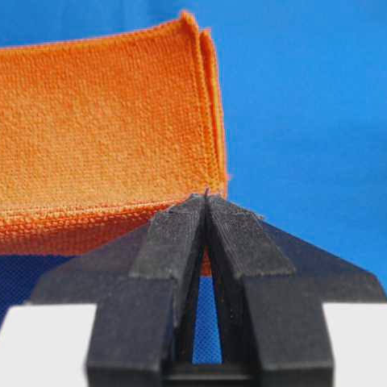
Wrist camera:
What distance is point column 331, row 227 from the camera at? Give it in millimetres. Roughly is fine. Tell me briefly.
Measured from the camera, point column 331, row 227 is 231 mm away.
distance camera point column 303, row 47
Give it in millimetres. Roughly is fine. Tell me briefly.
The distance from the camera to point column 303, row 47 is 256 mm.
From the camera, how far is point column 374, row 229? Give it in millimetres. Roughly is fine. Tell me briefly.
Point column 374, row 229 is at a depth of 233 mm.
Tell me how far into the scene point column 61, row 34 sits, measured from the camera. Give it in millimetres. Roughly is fine. Tell me briefly.
The camera is separated from point column 61, row 34 by 245 mm.
